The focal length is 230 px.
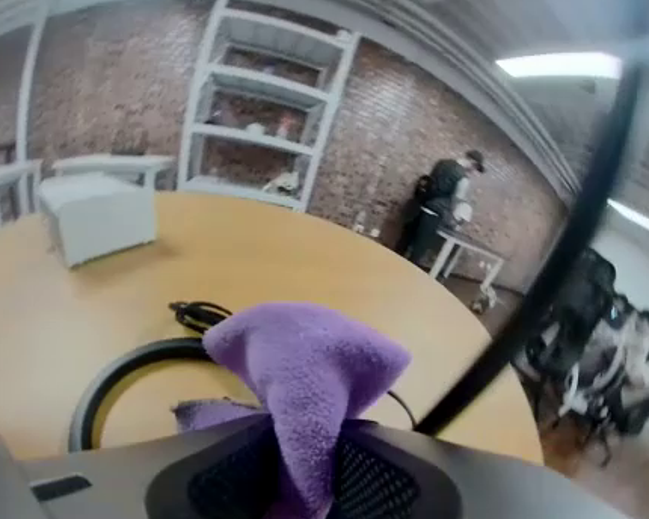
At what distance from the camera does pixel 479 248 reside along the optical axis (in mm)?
2212

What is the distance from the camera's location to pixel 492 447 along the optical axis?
0.14 meters

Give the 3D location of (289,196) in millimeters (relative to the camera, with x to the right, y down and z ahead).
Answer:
(-275, -502, 1801)

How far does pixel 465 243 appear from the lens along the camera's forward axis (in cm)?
209.2

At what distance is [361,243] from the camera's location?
2.085ft

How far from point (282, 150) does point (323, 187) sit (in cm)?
55.6

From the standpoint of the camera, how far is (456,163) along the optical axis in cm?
207.1

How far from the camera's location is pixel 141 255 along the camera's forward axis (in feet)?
0.88

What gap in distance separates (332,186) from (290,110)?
0.83m

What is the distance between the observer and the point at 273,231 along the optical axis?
0.51m

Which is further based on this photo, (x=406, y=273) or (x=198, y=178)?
(x=198, y=178)

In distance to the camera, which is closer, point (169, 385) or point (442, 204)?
point (169, 385)

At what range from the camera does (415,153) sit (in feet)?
7.85

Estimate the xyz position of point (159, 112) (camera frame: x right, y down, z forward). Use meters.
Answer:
(-1.445, -1.418, 1.650)

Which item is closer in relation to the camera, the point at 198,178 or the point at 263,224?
the point at 263,224

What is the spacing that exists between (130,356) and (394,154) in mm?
2686

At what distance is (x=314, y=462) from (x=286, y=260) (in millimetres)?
334

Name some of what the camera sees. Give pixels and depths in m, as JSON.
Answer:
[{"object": "purple fleece cloth", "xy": [308, 374], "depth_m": 0.079}]
